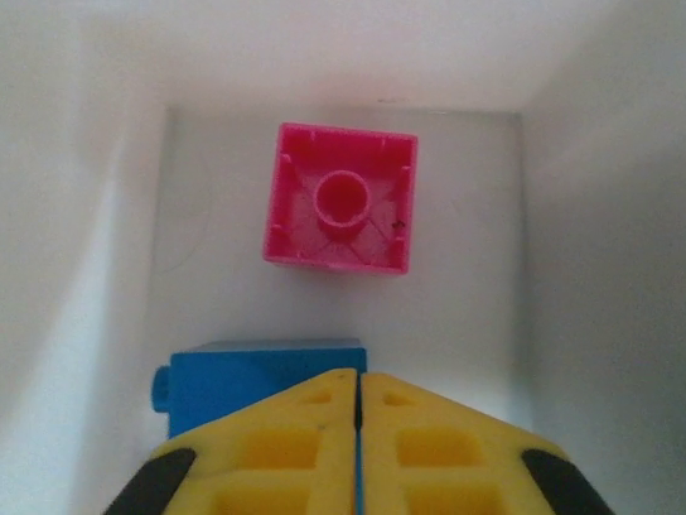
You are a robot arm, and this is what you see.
> For a person standing opposite the camera and facing it, which side of the pink lego seen at (x=343, y=181) is the blue brick seen at (x=217, y=379) on from their point of view, left or right?
right
> From the camera's spot, on which side of the pink lego seen at (x=343, y=181) should I tell someone to look for the blue brick seen at (x=217, y=379), left or right?
left
